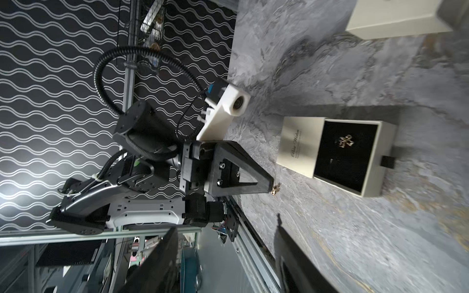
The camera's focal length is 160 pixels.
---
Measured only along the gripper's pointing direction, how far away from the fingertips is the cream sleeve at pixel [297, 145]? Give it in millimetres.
about 161 mm
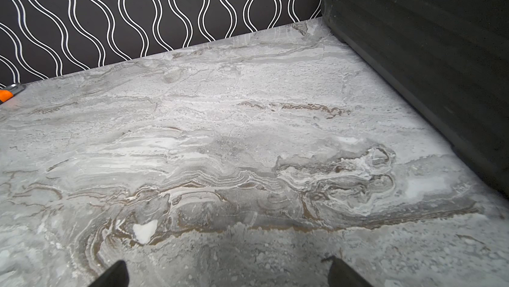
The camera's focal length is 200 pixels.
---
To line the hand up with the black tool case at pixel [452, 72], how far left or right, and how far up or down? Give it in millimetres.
right by 164 mm; up by 72 mm
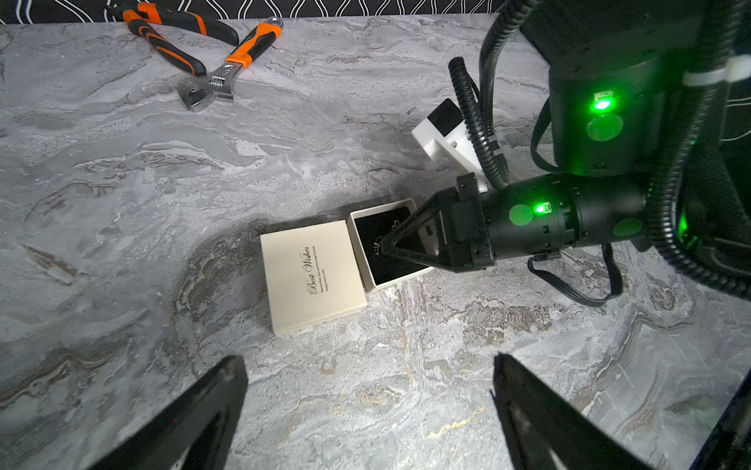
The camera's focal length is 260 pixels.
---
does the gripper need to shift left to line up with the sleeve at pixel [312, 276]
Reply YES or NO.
YES
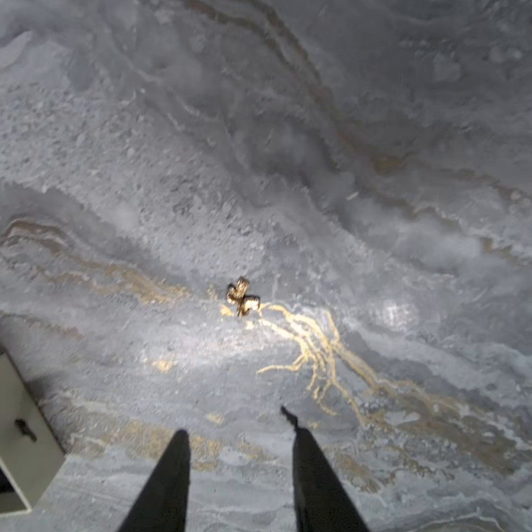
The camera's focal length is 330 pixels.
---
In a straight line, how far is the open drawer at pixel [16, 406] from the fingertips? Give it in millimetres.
about 156 mm
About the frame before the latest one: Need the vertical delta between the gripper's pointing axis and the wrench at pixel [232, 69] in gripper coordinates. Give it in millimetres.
up by 100 mm
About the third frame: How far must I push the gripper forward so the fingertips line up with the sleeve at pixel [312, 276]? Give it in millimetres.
about 121 mm
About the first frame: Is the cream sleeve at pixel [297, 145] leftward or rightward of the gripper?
right
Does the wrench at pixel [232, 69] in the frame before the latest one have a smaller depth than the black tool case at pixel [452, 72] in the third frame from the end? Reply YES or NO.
NO
